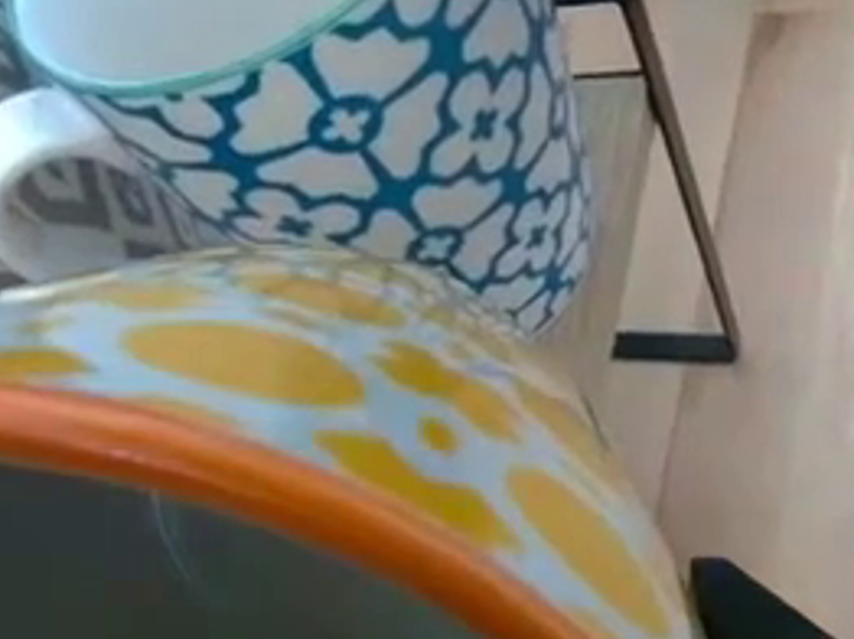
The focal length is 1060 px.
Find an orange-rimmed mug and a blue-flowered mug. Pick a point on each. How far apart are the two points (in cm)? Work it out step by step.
Orange-rimmed mug: at (99, 552), depth: about 14.8 cm
Blue-flowered mug: at (281, 1), depth: about 15.5 cm
Offset in the image plane: about 8.4 cm
Depth offset = 15.5 - 14.8 = 0.7 cm
Straight-line distance = sqrt(offset in the image plane^2 + depth offset^2) = sqrt(8.4^2 + 0.7^2) = 8.4 cm
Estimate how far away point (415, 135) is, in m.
0.17
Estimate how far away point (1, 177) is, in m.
0.17
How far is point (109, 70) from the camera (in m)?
0.16
